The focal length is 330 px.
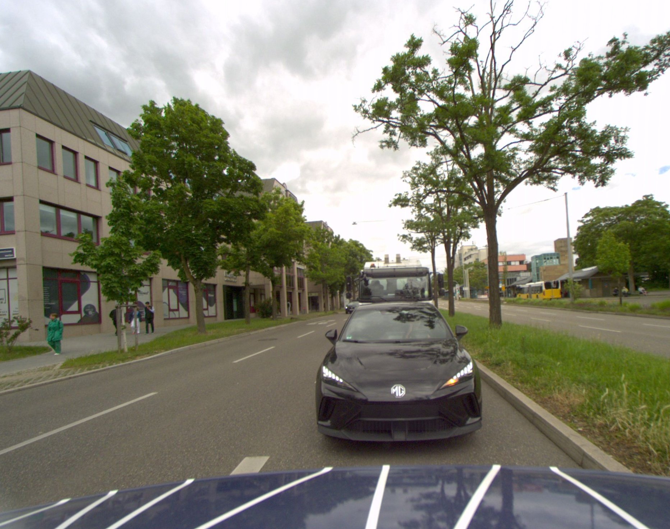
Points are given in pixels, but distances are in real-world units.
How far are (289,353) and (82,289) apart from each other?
1553 cm

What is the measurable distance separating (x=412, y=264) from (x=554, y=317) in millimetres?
14749

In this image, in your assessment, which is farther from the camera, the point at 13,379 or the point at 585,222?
the point at 585,222

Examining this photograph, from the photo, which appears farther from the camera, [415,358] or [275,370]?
[275,370]

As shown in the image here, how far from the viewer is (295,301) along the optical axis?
42237mm

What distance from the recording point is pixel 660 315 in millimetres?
15459

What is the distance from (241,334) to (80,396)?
33.2ft

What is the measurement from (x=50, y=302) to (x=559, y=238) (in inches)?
2857

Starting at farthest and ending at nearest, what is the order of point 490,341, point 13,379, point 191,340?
point 191,340, point 13,379, point 490,341

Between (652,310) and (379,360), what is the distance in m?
23.0

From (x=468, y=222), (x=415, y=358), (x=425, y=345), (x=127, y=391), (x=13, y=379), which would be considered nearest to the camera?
(x=415, y=358)

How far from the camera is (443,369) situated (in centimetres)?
319

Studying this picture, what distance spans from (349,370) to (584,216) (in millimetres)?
52113

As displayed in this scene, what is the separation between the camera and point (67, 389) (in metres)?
7.89

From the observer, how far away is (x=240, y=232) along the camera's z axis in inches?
732

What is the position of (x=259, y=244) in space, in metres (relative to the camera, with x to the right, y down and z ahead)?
(-4.84, -1.25, 23.55)

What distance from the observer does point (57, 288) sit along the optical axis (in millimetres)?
19521

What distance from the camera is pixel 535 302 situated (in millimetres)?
33960

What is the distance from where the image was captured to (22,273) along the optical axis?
1804 centimetres

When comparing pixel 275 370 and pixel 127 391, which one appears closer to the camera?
pixel 127 391

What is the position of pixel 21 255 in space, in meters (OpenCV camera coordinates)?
(-14.37, -0.23, 18.10)

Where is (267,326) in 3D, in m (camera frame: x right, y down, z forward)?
(-4.01, 3.97, 20.96)

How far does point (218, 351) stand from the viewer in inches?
505
